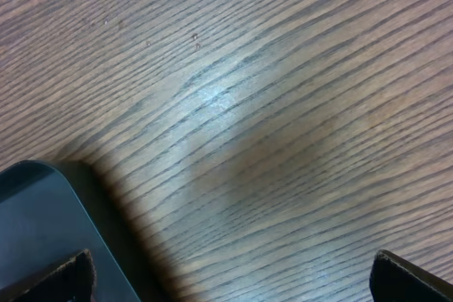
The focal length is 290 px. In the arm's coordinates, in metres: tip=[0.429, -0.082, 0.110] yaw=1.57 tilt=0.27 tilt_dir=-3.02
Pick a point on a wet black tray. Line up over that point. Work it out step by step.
Wet black tray: at (38, 214)
Going straight down, the gripper lands at: (237, 182)
Gap right in the picture ≈ -0.150 m
Gap up in the picture ≈ -0.027 m
Picture right, in the arm's axes = (cos(yaw), sin(yaw)) = (cos(1.57), sin(1.57)) = (0.001, 1.000)
Picture up, in the arm's axes = (-sin(yaw), cos(yaw)) = (-1.000, 0.001)
Move = gap right × picture right + gap up × picture up = -0.150 × (0.001, 1.000) + (-0.027) × (-1.000, 0.001) = (0.027, -0.150) m
Target = tip + move = (0.429, -0.082) + (0.027, -0.150) = (0.456, -0.232) m
Distance to move = √(0.027² + (-0.150)²) = 0.152 m
Lined up to begin with (within 0.02 m)? 0.152 ≥ 0.02, so no
